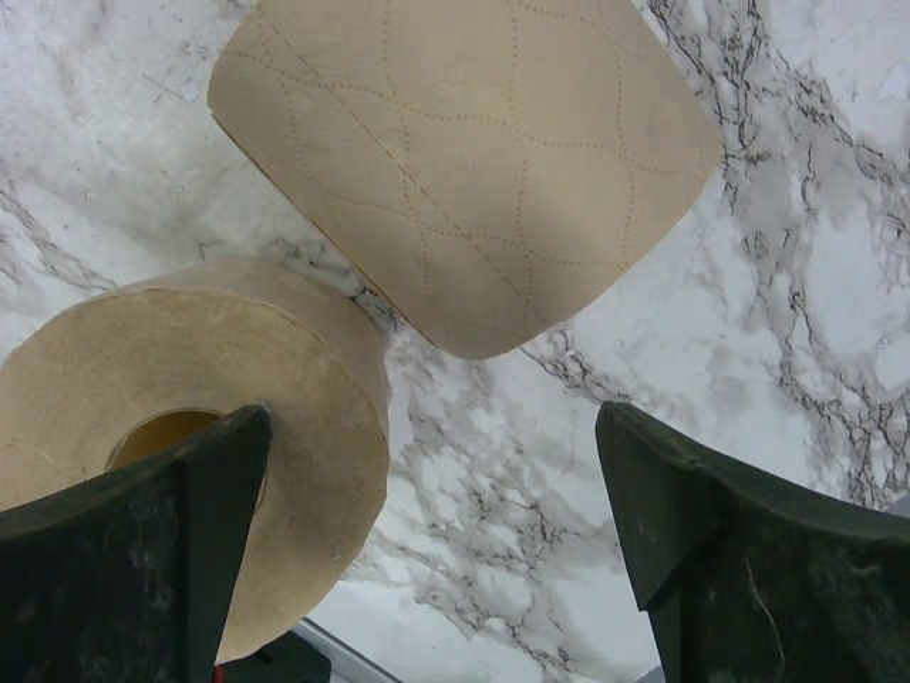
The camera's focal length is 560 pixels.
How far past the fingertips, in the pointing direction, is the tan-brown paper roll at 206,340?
around 0.9 centimetres

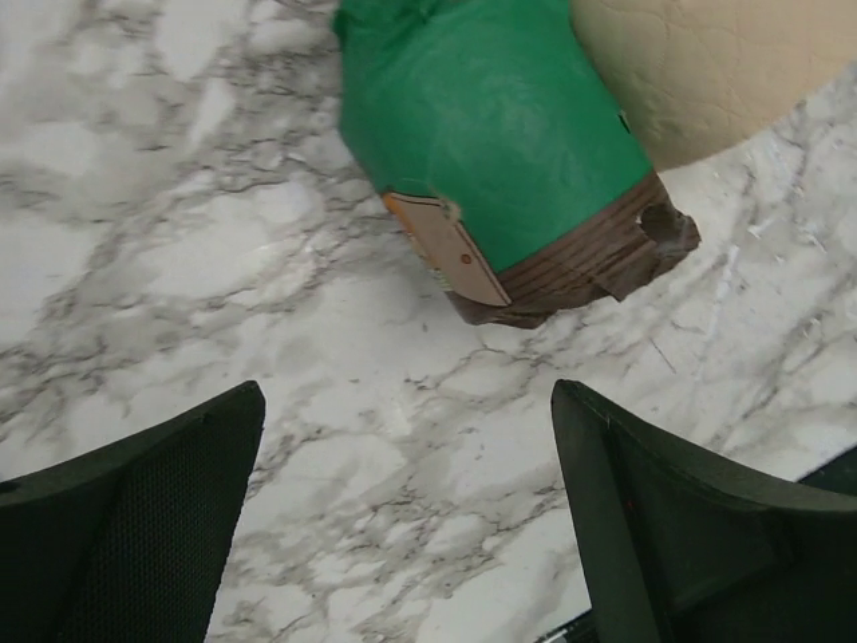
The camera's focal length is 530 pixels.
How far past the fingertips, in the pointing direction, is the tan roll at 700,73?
around 14.0 centimetres

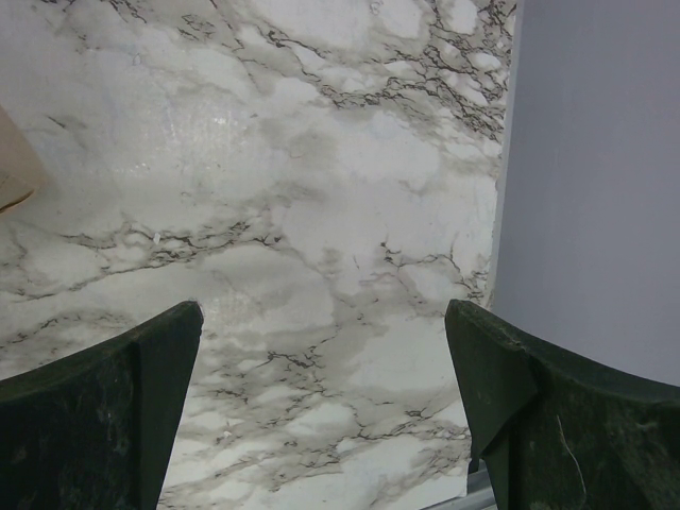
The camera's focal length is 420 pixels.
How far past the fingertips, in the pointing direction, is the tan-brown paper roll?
around 1.4 centimetres

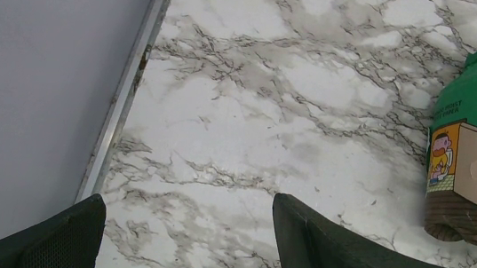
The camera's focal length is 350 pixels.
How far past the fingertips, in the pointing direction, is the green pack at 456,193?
around 6.8 centimetres

